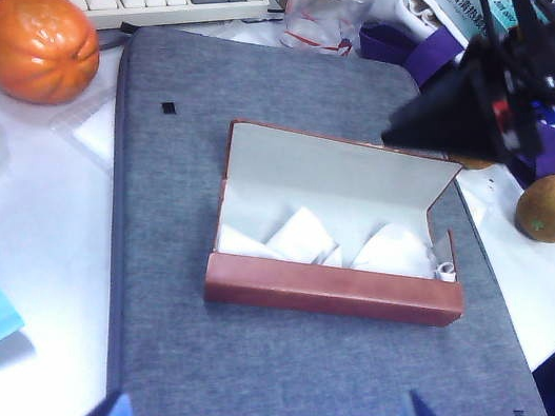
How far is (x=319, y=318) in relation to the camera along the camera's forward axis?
30.6 centimetres

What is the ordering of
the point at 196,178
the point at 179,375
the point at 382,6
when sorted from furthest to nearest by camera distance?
the point at 382,6 → the point at 196,178 → the point at 179,375

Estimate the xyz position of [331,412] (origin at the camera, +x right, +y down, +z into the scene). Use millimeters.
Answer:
(31, 118, 276)

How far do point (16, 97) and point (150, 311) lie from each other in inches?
7.50

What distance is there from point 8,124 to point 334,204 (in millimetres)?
237

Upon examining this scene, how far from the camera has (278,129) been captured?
0.990ft

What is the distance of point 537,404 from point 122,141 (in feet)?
1.094

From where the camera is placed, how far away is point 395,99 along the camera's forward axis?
0.440 meters

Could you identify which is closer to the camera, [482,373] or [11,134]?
[482,373]

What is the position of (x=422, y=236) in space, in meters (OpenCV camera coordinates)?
(0.109, 0.021, 0.351)

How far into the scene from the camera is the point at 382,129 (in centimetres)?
41.1

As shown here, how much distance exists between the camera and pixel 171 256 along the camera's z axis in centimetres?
30.1

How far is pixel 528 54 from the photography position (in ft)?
0.856

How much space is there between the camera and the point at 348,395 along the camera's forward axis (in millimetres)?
283

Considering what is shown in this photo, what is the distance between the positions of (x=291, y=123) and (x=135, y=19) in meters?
0.162

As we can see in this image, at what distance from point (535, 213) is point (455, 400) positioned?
212mm

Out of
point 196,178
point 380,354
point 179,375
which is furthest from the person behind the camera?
point 196,178

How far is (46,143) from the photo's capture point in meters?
0.350

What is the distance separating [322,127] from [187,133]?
0.359ft

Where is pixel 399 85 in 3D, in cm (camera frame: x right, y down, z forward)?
(11.8, -11.8, 45.4)

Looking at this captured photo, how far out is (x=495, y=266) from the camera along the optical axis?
1.351 ft

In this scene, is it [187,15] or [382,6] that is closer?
[187,15]

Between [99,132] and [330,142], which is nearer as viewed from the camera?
[330,142]
